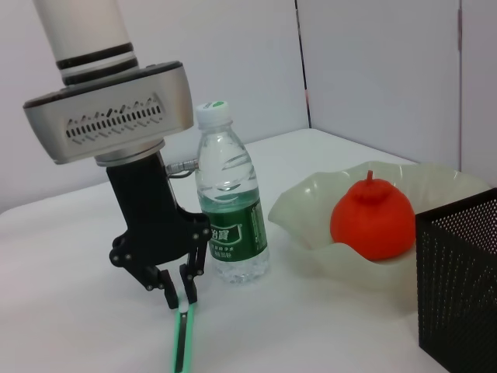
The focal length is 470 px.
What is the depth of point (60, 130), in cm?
29.6
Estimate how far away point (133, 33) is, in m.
0.808
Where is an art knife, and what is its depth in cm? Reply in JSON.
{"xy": [182, 345], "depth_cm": 39.9}
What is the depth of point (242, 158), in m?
0.440
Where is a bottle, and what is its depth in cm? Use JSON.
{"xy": [229, 210], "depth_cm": 44.1}
